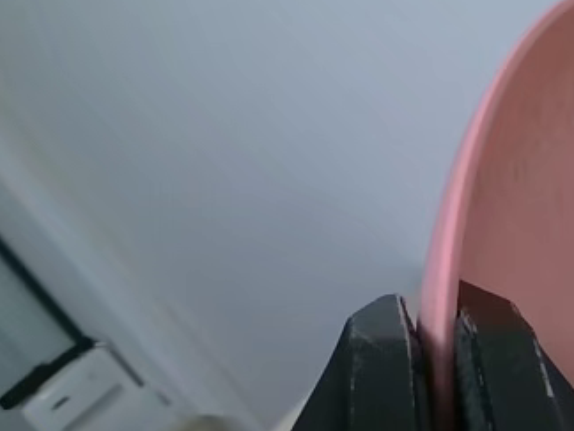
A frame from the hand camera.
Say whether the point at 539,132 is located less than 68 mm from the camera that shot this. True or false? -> False.
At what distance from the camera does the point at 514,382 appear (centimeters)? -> I'd say 6.7 cm.
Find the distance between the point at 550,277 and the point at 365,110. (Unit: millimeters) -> I get 752 mm.
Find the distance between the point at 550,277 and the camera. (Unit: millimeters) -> The depth is 124 mm.
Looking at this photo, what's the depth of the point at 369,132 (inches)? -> The camera is 34.4 in from the point at 369,132.
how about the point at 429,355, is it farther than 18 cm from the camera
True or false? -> False.
